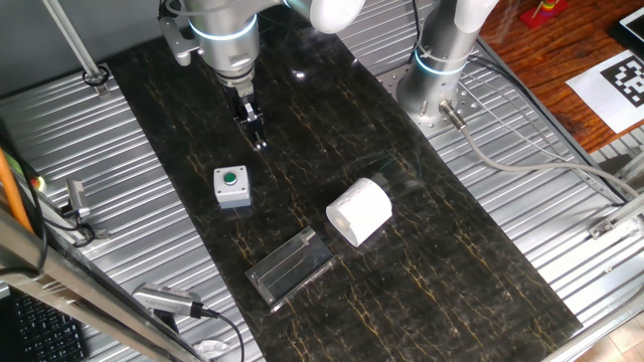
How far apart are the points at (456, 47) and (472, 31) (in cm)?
4.7
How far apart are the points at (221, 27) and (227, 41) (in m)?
0.031
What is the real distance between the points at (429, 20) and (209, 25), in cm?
54.0
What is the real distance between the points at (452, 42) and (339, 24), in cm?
43.5
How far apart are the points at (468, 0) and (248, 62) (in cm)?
44.3
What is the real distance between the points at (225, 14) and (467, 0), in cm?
48.3
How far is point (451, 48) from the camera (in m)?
1.010
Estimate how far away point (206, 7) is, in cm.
62.7
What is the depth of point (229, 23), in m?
0.658
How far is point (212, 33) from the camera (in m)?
0.670
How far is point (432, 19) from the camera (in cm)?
99.2
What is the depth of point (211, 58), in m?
0.723
